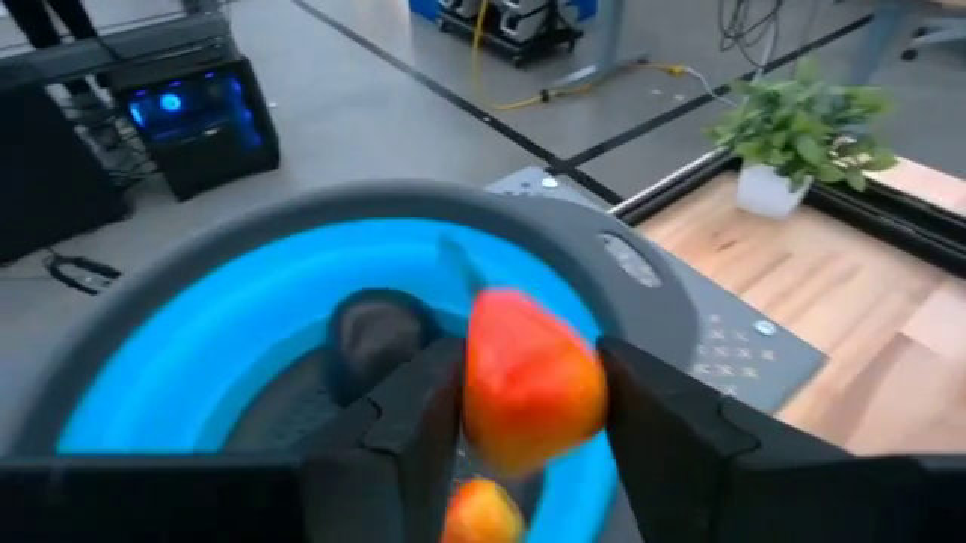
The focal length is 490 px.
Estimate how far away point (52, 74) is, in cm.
179.8
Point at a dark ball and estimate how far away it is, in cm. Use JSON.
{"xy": [384, 326], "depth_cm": 19.2}
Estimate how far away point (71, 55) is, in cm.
184.9
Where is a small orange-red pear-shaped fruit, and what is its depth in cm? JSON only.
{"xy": [535, 389], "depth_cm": 8.7}
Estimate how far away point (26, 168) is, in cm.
175.5
